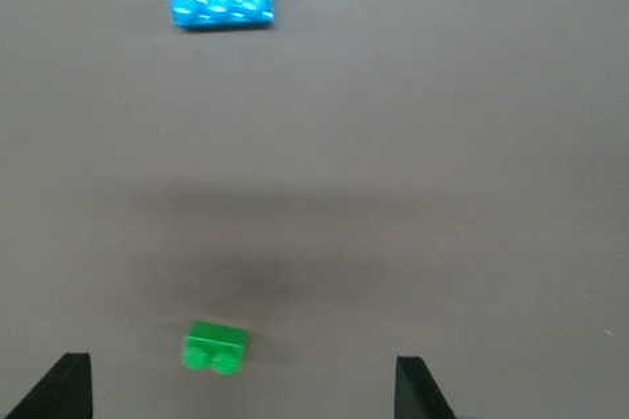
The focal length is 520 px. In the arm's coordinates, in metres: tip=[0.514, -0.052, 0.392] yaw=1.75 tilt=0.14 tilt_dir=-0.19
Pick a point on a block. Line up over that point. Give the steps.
Block: at (213, 345)
Spot straight below the gripper: (286, 150)
Gap right in the picture ≈ -0.082 m
Gap up in the picture ≈ -0.206 m
Picture right, in the arm's axes = (cos(yaw), sin(yaw)) = (cos(1.75), sin(1.75)) = (-0.178, 0.984)
Picture up, in the arm's axes = (-sin(yaw), cos(yaw)) = (-0.984, -0.178)
Move = gap right × picture right + gap up × picture up = -0.082 × (-0.178, 0.984) + (-0.206) × (-0.984, -0.178) = (0.217, -0.044) m
New position = tip + move = (0.514, -0.052) + (0.217, -0.044) = (0.731, -0.096) m
Distance to move = √(0.217² + (-0.044)²) = 0.221 m
Already lined up (within 0.02 m)? 0.221 ≥ 0.02, so no
